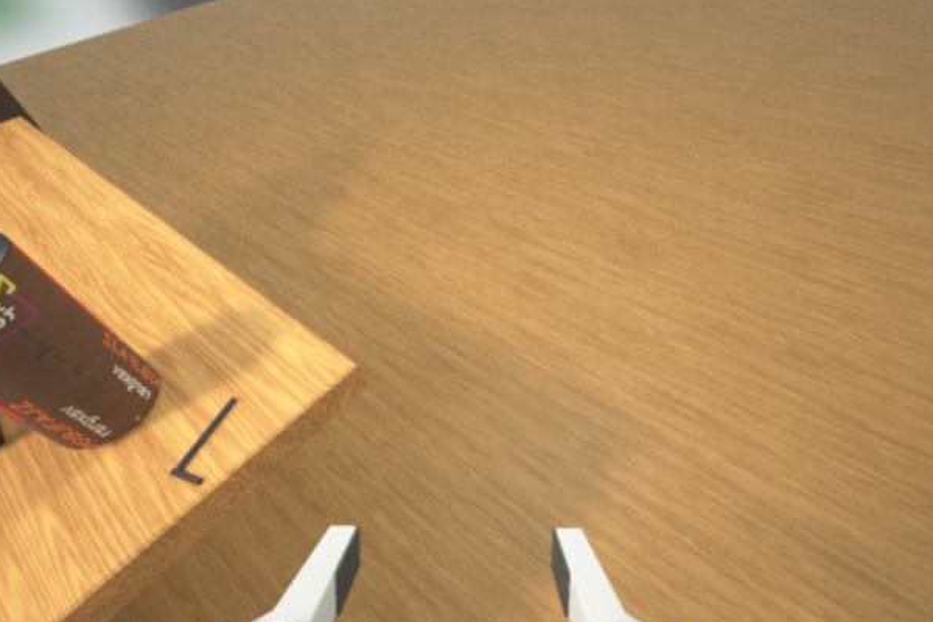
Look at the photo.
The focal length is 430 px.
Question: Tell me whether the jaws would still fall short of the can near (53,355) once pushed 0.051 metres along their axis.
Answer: yes

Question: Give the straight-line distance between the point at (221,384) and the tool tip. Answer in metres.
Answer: approximately 0.222 metres

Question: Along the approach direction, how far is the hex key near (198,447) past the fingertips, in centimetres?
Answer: approximately 11.0 centimetres

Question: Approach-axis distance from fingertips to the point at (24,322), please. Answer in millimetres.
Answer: approximately 68 millimetres

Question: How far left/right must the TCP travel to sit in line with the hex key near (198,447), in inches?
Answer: 6.3 inches left

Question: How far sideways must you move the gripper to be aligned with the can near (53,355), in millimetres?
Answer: 212 millimetres left

